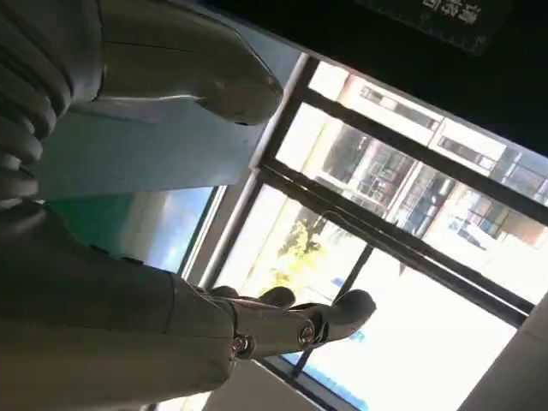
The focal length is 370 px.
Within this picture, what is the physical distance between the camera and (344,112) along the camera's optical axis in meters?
2.494

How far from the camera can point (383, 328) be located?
2.403 m

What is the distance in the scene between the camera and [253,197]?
8.535 feet

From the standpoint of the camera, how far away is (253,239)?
102.29 inches

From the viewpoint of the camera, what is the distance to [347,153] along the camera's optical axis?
2511 mm

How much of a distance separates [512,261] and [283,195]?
1494mm

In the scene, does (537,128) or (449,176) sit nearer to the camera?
(537,128)

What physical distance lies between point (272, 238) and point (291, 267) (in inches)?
9.33

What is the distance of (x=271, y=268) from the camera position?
8.413 feet

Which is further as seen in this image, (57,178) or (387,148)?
(387,148)

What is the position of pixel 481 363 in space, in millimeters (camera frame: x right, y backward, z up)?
(1276, -2220, -972)

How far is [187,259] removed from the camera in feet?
2.938

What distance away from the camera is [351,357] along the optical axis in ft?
8.108

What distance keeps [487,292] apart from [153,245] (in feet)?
7.333

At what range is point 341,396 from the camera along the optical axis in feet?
8.191

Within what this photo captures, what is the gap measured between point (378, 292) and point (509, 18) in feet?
7.530

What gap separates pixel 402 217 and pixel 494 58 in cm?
223.0

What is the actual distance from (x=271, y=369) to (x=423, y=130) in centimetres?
187.1

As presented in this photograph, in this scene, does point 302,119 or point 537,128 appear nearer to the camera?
point 537,128

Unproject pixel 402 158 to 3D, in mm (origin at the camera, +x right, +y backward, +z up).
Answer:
(844, -2403, 305)

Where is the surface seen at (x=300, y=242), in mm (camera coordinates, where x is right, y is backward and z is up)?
(179, -2516, -253)
